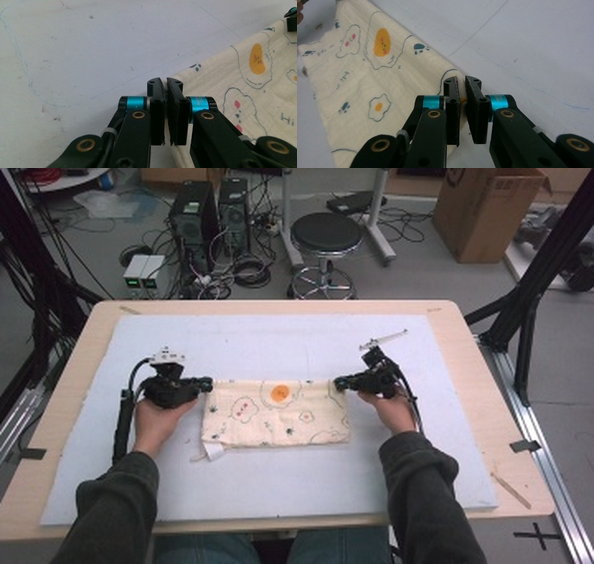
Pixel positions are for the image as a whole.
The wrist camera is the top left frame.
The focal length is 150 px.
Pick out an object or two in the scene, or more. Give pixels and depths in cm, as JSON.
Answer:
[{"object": "cloth", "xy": [242, 87], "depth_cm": 17.8}]

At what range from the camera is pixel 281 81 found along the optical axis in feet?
0.66

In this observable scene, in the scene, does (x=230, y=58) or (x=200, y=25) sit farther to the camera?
(x=200, y=25)

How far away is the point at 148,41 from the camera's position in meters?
0.20

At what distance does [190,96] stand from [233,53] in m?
0.13

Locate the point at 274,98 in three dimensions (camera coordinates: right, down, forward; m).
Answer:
(0.151, 0.017, 0.181)

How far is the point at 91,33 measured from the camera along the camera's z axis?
0.615 ft

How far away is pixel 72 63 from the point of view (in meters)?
0.16

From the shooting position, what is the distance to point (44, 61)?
0.497 ft

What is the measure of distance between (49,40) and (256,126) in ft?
0.78

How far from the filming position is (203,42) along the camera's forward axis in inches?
8.69

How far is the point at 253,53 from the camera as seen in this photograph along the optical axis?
195mm

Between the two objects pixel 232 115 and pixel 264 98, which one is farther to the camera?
pixel 264 98

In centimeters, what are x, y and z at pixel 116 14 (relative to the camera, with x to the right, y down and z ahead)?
(-4.7, -10.1, 21.9)

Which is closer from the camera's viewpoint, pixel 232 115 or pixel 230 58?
pixel 232 115

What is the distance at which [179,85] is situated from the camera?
0.10 metres

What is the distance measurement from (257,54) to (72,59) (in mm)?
231

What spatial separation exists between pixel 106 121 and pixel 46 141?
0.05 metres
